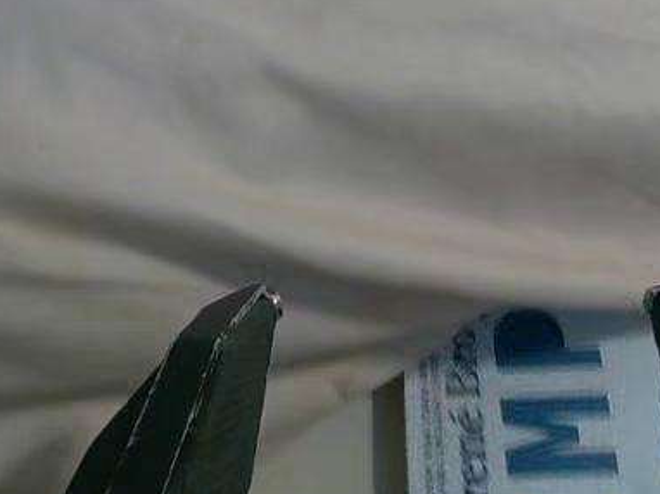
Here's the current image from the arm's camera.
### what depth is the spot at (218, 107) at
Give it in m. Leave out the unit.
0.166

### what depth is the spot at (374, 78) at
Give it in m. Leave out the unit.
0.173

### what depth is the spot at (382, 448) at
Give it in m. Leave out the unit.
0.260

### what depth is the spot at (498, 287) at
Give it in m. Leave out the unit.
0.209

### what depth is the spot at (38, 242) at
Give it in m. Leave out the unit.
0.159

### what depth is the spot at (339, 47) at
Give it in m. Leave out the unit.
0.172

